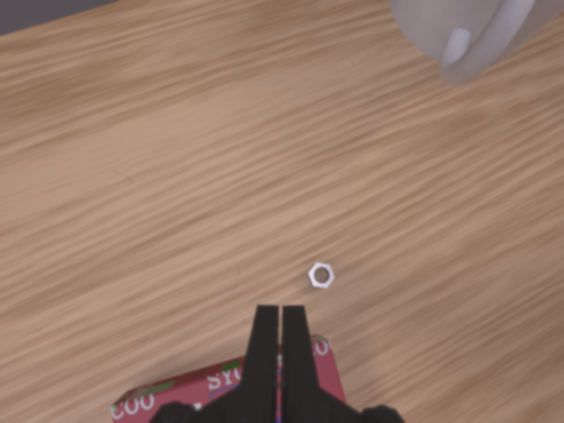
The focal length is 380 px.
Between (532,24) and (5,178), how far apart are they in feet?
0.757

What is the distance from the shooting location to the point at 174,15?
18.0cm

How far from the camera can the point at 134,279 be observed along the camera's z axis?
0.503 ft

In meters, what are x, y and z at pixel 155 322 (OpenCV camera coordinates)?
(-0.050, 0.044, 0.151)

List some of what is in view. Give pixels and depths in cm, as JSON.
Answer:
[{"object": "nut", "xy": [328, 271], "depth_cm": 16.0}]

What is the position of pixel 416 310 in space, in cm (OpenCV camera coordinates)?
(5.8, 4.3, 16.6)

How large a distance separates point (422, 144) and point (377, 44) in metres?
0.056

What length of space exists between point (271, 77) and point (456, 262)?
0.120 metres

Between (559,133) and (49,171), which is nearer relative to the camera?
(49,171)

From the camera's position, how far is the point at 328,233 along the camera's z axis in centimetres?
16.8

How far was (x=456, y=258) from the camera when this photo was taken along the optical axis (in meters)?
0.173

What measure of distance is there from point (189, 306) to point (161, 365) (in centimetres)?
2.4

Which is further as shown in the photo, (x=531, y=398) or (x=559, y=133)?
(x=559, y=133)

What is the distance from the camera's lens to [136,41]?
0.573ft

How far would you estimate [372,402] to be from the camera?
0.156 m

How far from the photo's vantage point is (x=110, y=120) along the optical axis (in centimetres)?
16.6

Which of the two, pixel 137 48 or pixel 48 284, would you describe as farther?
pixel 137 48

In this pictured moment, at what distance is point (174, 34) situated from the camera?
0.178 meters
